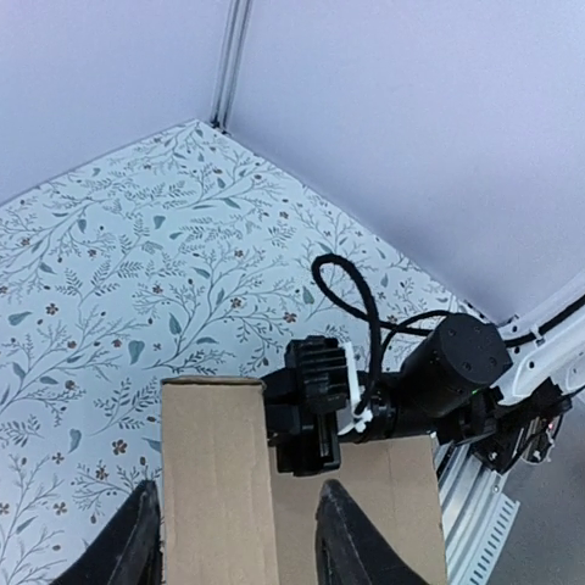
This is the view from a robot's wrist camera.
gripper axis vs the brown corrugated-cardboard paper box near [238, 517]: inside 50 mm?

No.

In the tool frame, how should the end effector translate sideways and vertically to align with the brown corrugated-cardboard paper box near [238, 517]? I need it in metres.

left 0.001 and down 0.111

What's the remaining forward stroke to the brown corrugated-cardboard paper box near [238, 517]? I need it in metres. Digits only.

0.068

